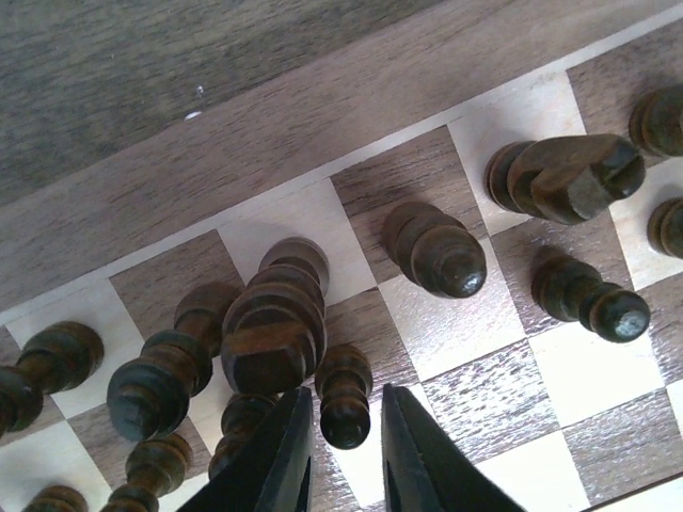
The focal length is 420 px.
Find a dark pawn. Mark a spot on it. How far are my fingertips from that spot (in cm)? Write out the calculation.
Where the fingertips would meet: pixel (348, 411), depth ~ 9.5 cm
Dark pawn: pixel (570, 290), depth ~ 9.5 cm
Ahead = object depth - fingertip depth = 9.5 - 9.5 = 0.0 cm
Right of the fingertips ~ 5.1 cm
Down from the fingertips ~ -2.8 cm
Total distance = sqrt(ahead**2 + right**2 + down**2) = sqrt(0.0**2 + 5.1**2 + (-2.8)**2) = 5.8 cm
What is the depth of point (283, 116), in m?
0.098
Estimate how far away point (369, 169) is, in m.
0.101
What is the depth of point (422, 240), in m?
0.071
